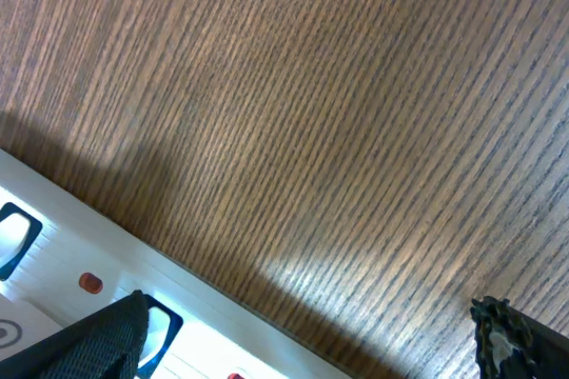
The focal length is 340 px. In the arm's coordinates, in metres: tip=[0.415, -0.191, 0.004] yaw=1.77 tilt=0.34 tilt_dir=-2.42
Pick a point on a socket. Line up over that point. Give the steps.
Socket: at (74, 267)
Spot straight below the gripper: (321, 289)
Gap right in the picture: about -0.074 m
Gap up in the picture: about 0.009 m
Picture right, in the arm's axes = (cos(yaw), sin(yaw)) = (cos(1.77), sin(1.77)) = (-0.198, 0.980)
Picture up, in the arm's axes = (-sin(yaw), cos(yaw)) = (-0.980, -0.198)
Move = gap right * picture right + gap up * picture up = -0.074 * (-0.198, 0.980) + 0.009 * (-0.980, -0.198) = (0.006, -0.074) m
Target = tip + move = (0.415, -0.191) + (0.006, -0.074) = (0.421, -0.265) m
Distance to move = sqrt(0.006^2 + (-0.074)^2) = 0.074 m
Lined up before the move (within 0.02 m)? 0.074 >= 0.02, so no
